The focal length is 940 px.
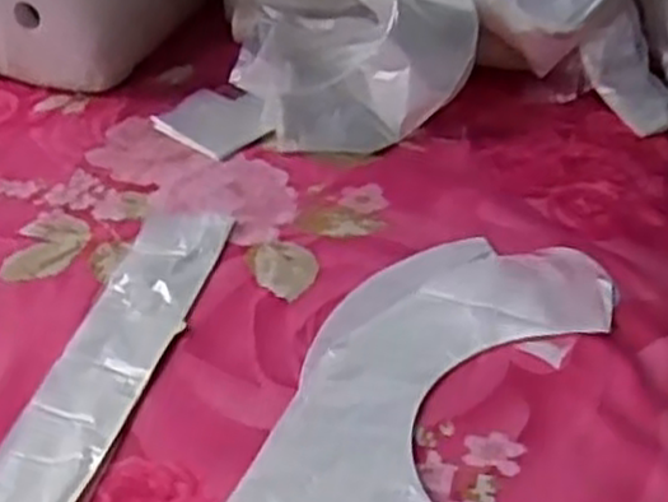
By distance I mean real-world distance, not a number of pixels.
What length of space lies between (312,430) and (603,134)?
411 millimetres

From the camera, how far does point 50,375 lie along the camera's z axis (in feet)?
1.805

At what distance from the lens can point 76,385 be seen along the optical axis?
54.4cm

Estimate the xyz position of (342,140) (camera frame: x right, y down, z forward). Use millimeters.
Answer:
(8, -87, 752)

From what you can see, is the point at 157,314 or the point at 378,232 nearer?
the point at 157,314

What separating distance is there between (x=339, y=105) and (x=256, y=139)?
7.2 centimetres

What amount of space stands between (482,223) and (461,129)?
0.491 feet

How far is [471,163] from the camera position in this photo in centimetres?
74.2

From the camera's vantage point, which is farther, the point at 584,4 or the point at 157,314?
the point at 584,4

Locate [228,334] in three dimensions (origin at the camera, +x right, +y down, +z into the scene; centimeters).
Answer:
(-6.4, 5.1, 57.6)

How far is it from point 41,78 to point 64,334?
337 mm

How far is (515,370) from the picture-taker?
0.550 metres

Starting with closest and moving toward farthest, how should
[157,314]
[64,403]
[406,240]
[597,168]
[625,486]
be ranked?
1. [625,486]
2. [64,403]
3. [157,314]
4. [406,240]
5. [597,168]

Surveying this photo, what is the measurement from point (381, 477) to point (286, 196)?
278 millimetres

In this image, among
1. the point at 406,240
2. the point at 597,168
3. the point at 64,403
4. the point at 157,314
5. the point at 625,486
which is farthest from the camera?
the point at 597,168

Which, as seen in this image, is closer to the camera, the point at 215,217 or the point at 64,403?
the point at 64,403

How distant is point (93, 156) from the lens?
750 millimetres

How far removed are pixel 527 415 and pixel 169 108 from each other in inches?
17.08

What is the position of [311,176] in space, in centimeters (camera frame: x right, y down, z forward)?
(-1.7, -5.7, 72.7)

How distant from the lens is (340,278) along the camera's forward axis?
628mm

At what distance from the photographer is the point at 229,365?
1.838ft

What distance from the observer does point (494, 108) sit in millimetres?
809

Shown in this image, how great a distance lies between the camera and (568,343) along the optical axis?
22.41 inches
